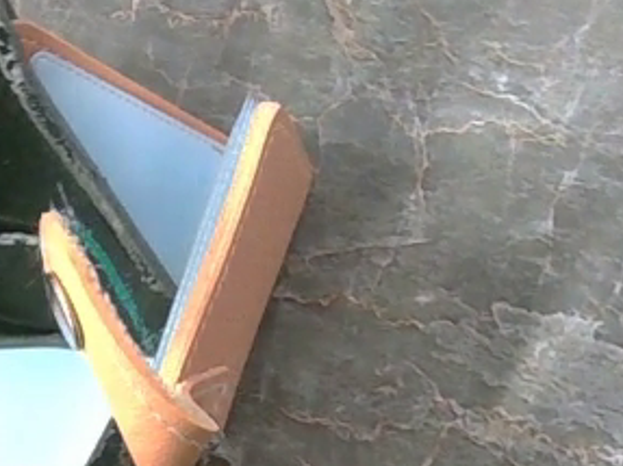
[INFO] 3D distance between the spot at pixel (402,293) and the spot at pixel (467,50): 5.4 cm.
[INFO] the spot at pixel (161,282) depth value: 18.8 cm.
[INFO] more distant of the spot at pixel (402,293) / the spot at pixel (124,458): The spot at pixel (402,293).
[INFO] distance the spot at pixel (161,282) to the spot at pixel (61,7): 11.4 cm.
